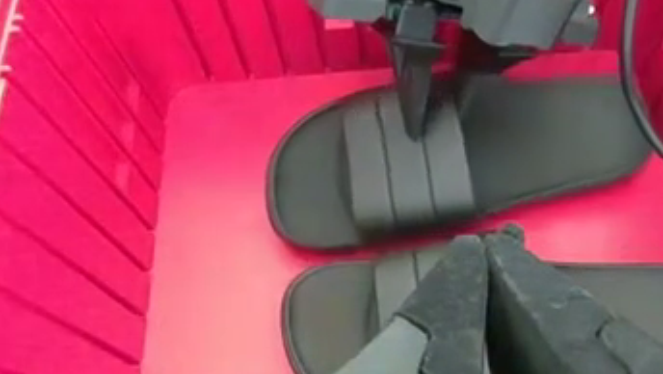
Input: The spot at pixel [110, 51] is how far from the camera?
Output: Its depth is about 428 mm.
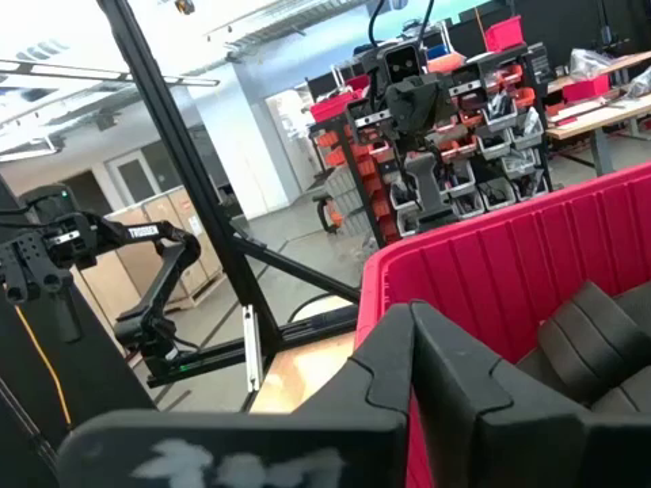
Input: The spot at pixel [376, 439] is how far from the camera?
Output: Its depth is about 34 mm.
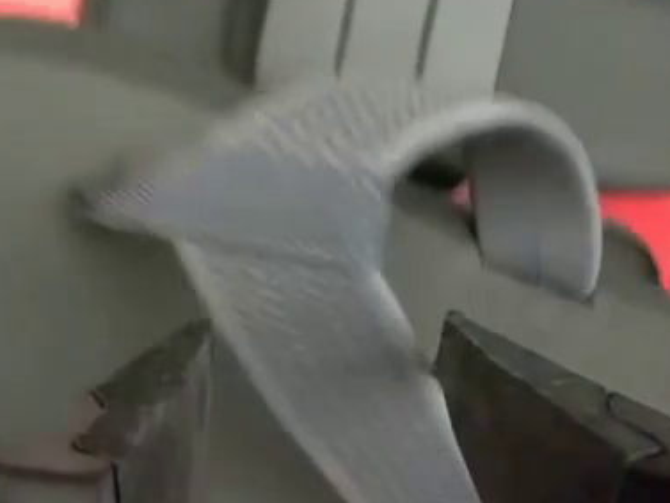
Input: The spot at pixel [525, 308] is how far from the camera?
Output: Its depth is about 181 mm.
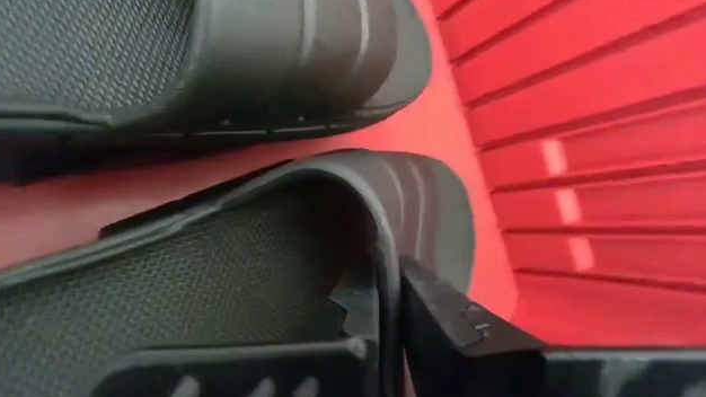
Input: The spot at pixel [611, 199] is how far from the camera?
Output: Its depth is about 211 mm.
